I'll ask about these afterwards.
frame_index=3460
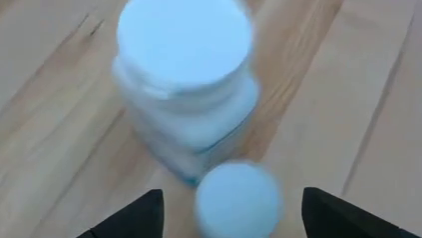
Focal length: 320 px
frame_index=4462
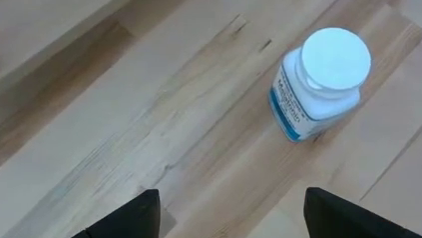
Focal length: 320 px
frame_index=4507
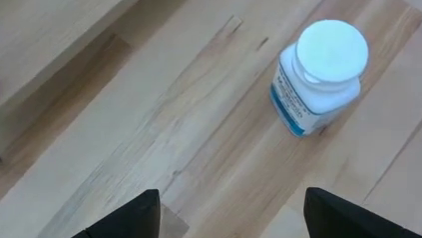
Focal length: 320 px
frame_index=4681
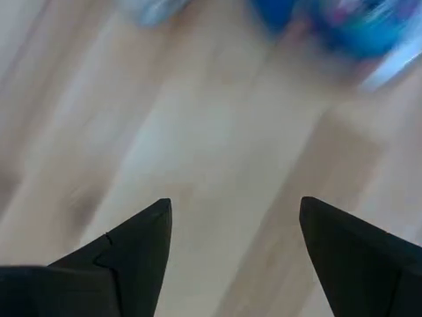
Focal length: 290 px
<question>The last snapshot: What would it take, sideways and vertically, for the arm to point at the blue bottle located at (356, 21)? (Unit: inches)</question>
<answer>2.7 inches right and 2.9 inches up should do it.</answer>
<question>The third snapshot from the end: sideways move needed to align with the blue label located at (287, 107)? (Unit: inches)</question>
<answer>For the blue label located at (287, 107): 1.9 inches right.</answer>
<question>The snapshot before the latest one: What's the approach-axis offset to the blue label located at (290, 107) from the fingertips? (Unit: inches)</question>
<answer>About 4.9 inches, forward only.</answer>
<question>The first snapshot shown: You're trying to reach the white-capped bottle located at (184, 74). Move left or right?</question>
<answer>Left, judging by the image.</answer>
